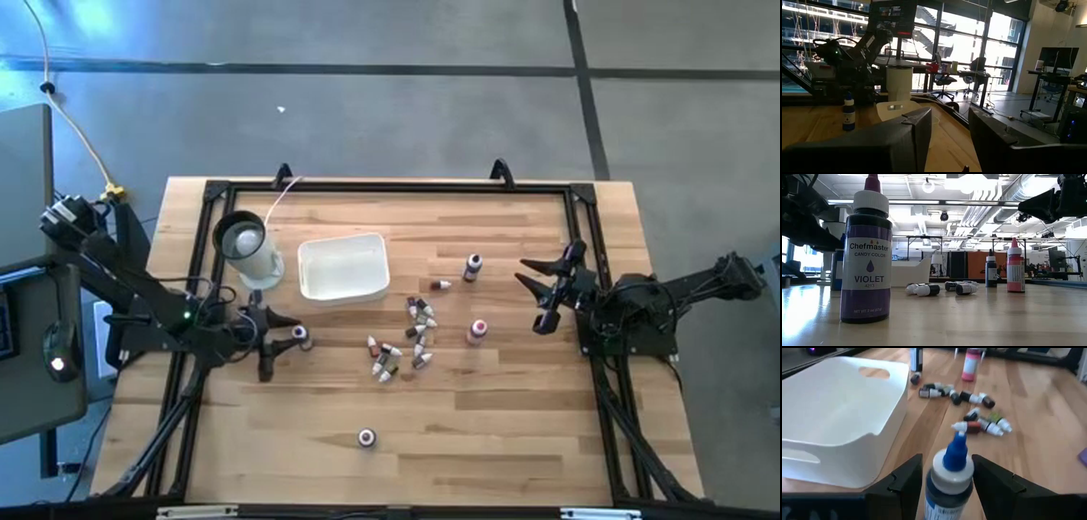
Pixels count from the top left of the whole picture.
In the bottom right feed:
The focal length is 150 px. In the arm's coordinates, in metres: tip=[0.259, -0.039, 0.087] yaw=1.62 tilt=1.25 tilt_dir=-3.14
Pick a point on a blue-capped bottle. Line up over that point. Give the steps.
Blue-capped bottle: pixel (949, 479)
Going straight down, the gripper lands at: (935, 517)
Gap right in the image ≈ -0.003 m
Gap up in the image ≈ -0.022 m (measured parallel to the ground, though from here the point appears above the landing spot)
Image right, in the arm's axes = (cos(yaw), sin(yaw)) = (cos(1.62), sin(1.62)) = (-0.049, 0.999)
Image up, in the arm's axes = (-sin(yaw), cos(yaw)) = (-0.999, -0.049)
Move = gap right × image right + gap up × image up = -0.003 × (-0.049, 0.999) + (-0.022) × (-0.999, -0.049) = (0.022, -0.002) m
New position = tip + move = (0.259, -0.039) + (0.022, -0.002) = (0.281, -0.041) m
Length of the move = √(0.022² + (-0.002)²) = 0.022 m
Lined up before moving (within 0.02 m)? 0.022 ≥ 0.02, so no
